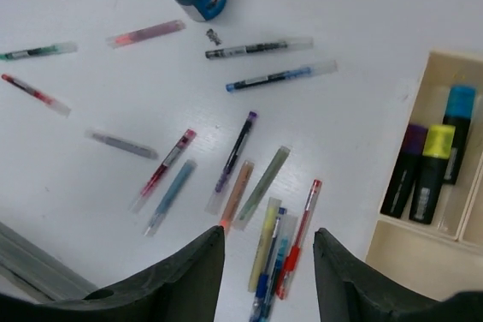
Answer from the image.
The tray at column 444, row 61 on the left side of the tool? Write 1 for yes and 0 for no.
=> 0
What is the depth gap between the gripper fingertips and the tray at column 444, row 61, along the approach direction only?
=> The tray at column 444, row 61: 22.4 centimeters.
